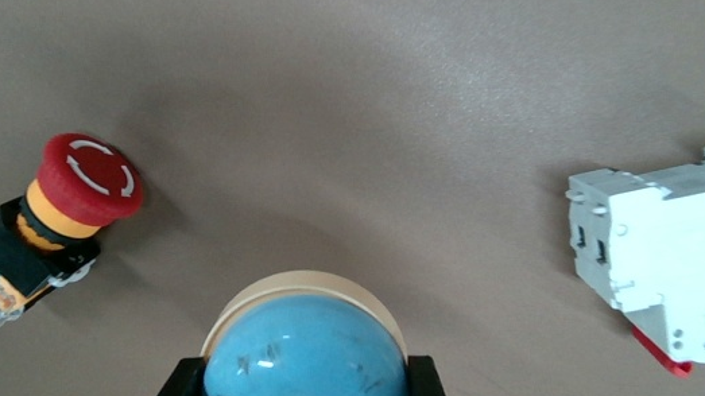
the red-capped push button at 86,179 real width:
3.6 cm
